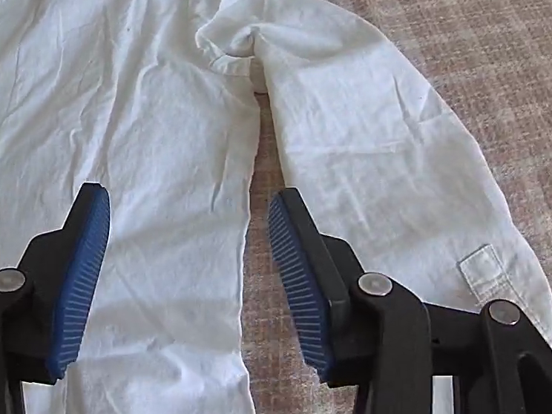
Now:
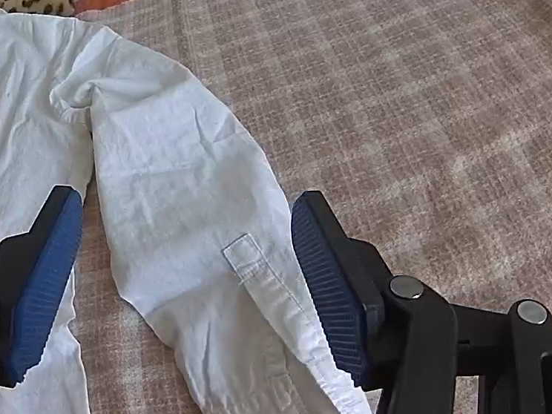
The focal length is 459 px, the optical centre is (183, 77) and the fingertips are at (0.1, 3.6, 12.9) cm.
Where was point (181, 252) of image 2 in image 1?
[407, 262]
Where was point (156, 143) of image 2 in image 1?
[353, 114]
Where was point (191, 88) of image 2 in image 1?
[387, 51]
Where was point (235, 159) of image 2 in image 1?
[447, 146]
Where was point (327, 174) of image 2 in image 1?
[544, 176]
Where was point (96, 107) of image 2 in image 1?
[272, 59]
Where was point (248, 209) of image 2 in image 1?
[483, 212]
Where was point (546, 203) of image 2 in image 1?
out of view
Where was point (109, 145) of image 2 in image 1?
[296, 110]
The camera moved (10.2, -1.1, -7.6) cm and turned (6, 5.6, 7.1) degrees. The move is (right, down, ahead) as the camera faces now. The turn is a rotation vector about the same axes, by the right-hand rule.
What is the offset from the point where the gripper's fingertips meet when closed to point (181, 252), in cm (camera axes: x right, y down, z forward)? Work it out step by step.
Match in image 1: (407, 262)
Lens distortion: too large to triangulate
Depth by eye ≈ 26.7 cm
Right of the camera ≈ -0.1 cm
Down from the camera ≈ 10.8 cm
From the fingertips = (right, down, depth) - fingertips = (-0.1, 10.8, 26.7) - (0.1, 3.6, 12.9) = (-0.2, 7.2, 13.8) cm
Is that point where the fingertips would close? no
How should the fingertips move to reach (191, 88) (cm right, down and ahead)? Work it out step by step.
Match in image 1: (387, 51)
Lens distortion: too large to triangulate
Depth by eye ≈ 37.8 cm
Right of the camera = (x - centre x) * depth / focal length = (191 - 183) * 37.8 / 459 = 0.7 cm
Down from the camera = (y - centre y) * depth / focal length = (88 - 77) * 37.8 / 459 = 0.9 cm
From the fingertips = (right, down, depth) - fingertips = (0.7, 0.9, 37.8) - (0.1, 3.6, 12.9) = (0.6, -2.7, 24.9) cm
Is that point where the fingertips would close? no
